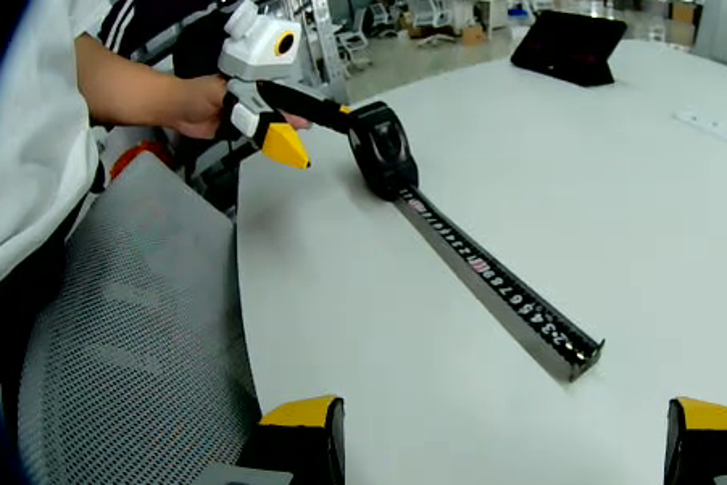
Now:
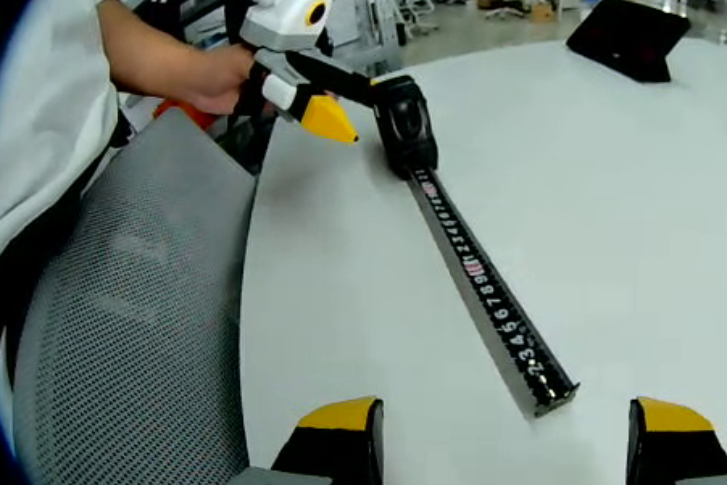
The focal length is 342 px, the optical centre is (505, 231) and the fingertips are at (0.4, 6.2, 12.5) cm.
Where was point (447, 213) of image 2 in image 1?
[440, 223]
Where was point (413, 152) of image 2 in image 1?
[395, 173]
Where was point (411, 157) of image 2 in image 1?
[394, 177]
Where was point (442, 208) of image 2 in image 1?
[434, 220]
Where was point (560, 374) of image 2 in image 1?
[584, 338]
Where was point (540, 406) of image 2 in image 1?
[575, 369]
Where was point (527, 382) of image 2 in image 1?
[558, 351]
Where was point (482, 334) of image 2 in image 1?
[501, 320]
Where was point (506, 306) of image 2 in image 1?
[519, 292]
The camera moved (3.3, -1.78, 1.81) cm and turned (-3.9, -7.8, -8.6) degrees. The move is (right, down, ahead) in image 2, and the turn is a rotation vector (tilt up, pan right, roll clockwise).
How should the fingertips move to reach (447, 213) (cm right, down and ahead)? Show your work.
In image 1: (440, 223)
Lens distortion: small
With the camera's turn undone = (440, 223) rotated by (3.9, 7.8, 8.6) degrees = (491, 194)
Shift in x = 491 − 447 = 44 px
Pixels from centre = 491 − 505 = -14 px
Depth = (focal length × move right − pixels from centre × move ahead) / shift = (342 × 3.3 − (-14) × 1.81) / 44 = (1128.6 − (-25.34)) / 44 = 1153.94 / 44 = 26.2 cm
Right of the camera = (x − centre x) × depth / focal length = (447 − 505) × 26.2 / 342 = -4.4 cm
Down from the camera = (y − centre y) × depth / focal length = (213 − 231) × 26.2 / 342 = -1.4 cm
From the fingertips = (right, down, depth) − fingertips = (-4.4, -1.4, 26.2) − (0.4, 6.2, 12.5) = (-4.8, -7.6, 13.7) cm
Is that point where the fingertips would close? no
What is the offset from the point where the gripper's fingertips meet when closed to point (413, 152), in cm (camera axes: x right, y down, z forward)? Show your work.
In image 1: (395, 173)
Lens distortion: small
With the camera's turn undone = (395, 173) rotated by (3.9, 7.8, 8.6) degrees = (454, 139)
Shift in x = 454 − 413 = 41 px
Pixels from centre = 454 − 505 = -51 px
Depth = (focal length × move right − pixels from centre × move ahead) / shift = (342 × 3.3 − (-51) × 1.81) / 41 = (1128.6 − (-92.31)) / 41 = 1220.91 / 41 = 29.8 cm
Right of the camera ≈ -8.4 cm
Down from the camera ≈ -7.2 cm
From the fingertips = (right, down, depth) − fingertips = (-8.4, -7.2, 29.8) − (0.4, 6.2, 12.5) = (-8.8, -13.4, 17.3) cm
Is that point where the fingertips would close? no
